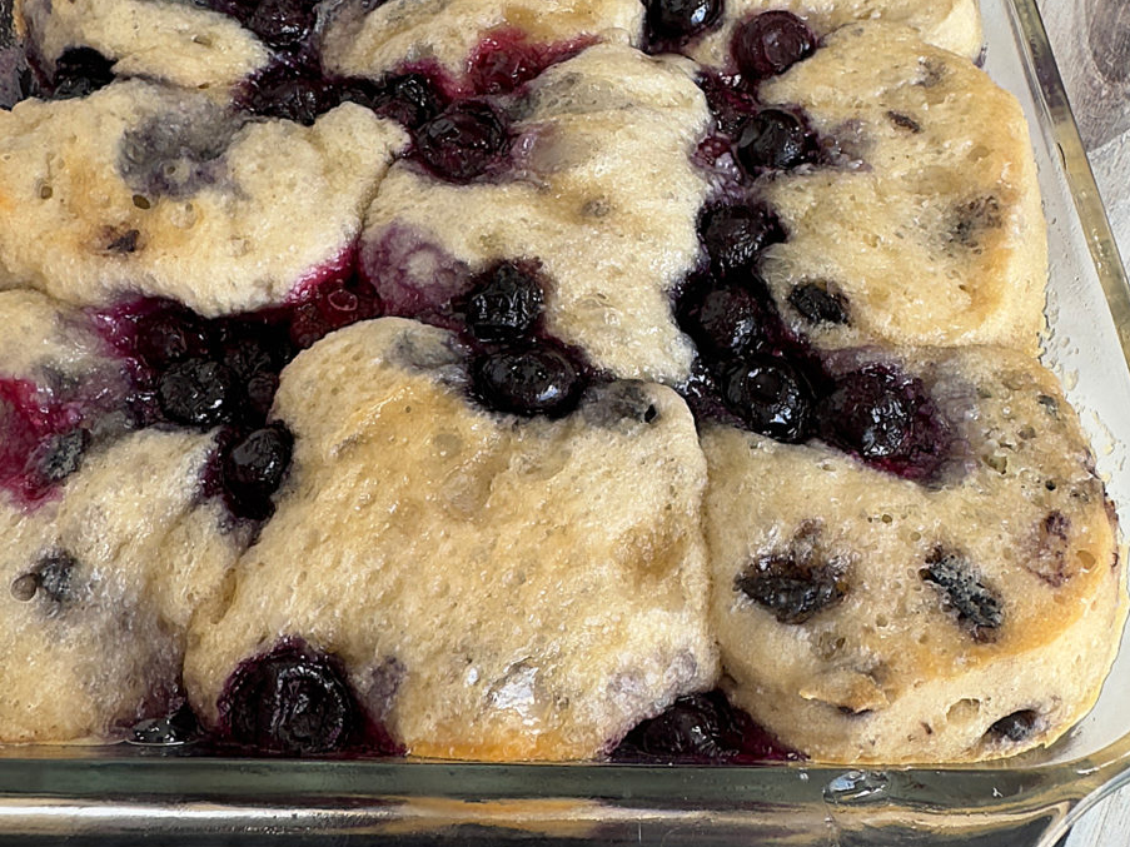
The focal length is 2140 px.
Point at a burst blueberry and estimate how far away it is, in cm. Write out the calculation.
Pixel: (528, 380)
Edges: (472, 377), (583, 383)
Span in the image = sqrt((583 - 472)^2 + (383 - 377)^2) = 111 px
Physical span: about 1.4 cm
Distance from the camera = focal length * physical span / span in the image = 2140 * 1.4 / 111 = 27.0 cm
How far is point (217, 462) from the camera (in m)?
0.276
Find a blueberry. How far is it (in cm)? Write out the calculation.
Pixel: (290, 702)
Edges: (219, 698), (358, 707)
Span in the image = sqrt((358 - 219)^2 + (707 - 698)^2) = 139 px
Physical span: about 1.7 cm
Distance from the camera = focal length * physical span / span in the image = 2140 * 1.7 / 139 = 26.2 cm
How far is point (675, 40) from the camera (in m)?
0.324
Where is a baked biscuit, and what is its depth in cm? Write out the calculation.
Pixel: (463, 561)
Edges: (235, 572), (701, 548)
Span in the image = sqrt((701 - 235)^2 + (572 - 548)^2) = 467 px
Physical span: about 5.7 cm
Distance from the camera = focal length * physical span / span in the image = 2140 * 5.7 / 467 = 26.1 cm
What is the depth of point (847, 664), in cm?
25.9
